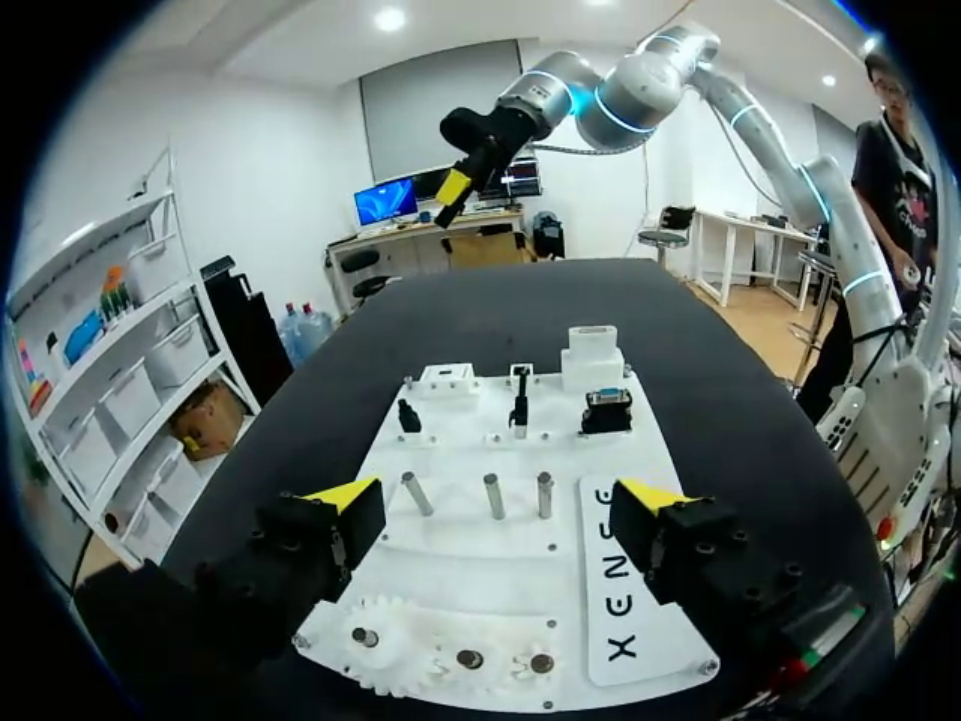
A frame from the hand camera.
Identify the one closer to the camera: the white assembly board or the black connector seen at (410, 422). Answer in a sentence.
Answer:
Of the white assembly board and the black connector seen at (410, 422), the lower depth value goes to the white assembly board.
